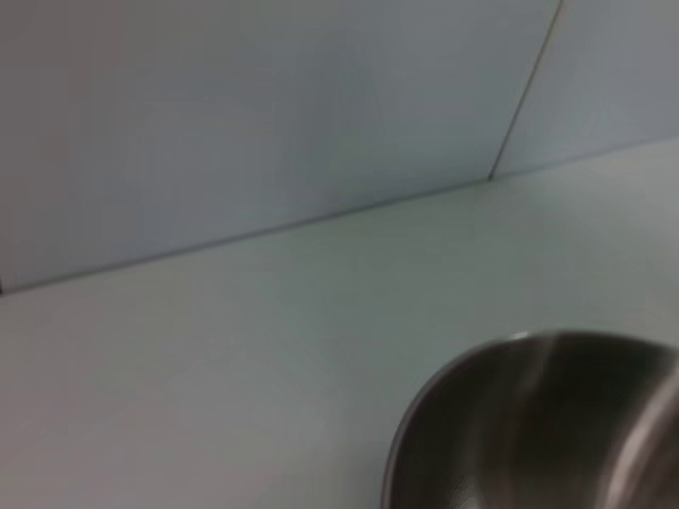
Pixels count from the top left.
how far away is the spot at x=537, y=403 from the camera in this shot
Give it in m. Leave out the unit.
0.308
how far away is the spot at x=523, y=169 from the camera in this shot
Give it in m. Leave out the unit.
0.594
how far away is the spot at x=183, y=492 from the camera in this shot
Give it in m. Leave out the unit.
0.296
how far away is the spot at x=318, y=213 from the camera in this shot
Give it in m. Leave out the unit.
0.477
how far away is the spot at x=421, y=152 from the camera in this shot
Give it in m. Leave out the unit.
0.497
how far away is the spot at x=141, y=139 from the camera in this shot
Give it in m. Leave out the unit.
0.360
